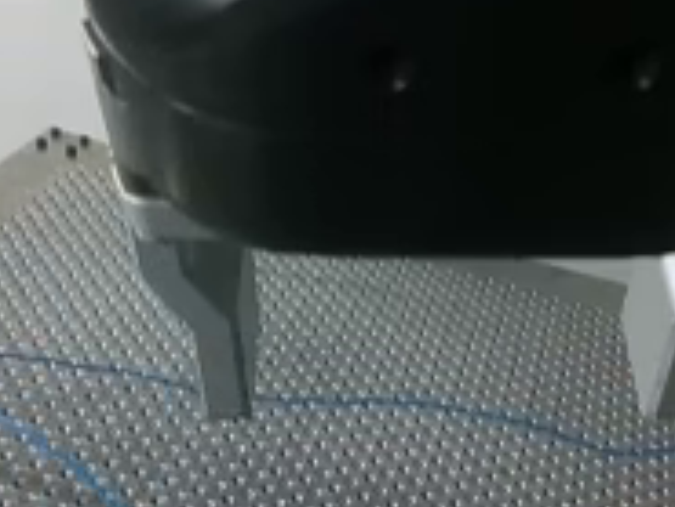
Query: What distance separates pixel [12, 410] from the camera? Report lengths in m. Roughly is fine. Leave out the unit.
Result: 0.73
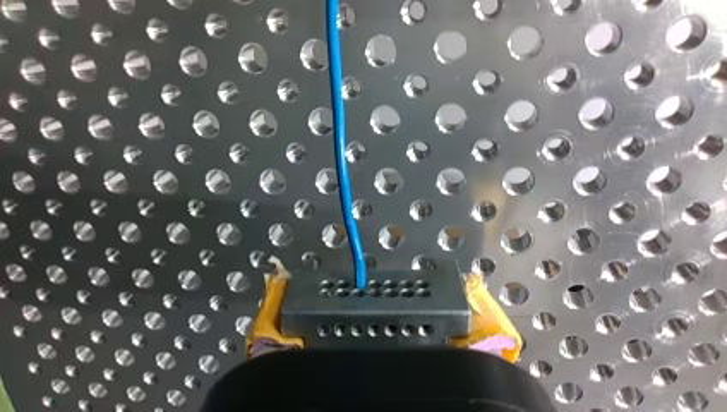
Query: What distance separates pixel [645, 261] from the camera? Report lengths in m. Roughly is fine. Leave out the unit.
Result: 0.16
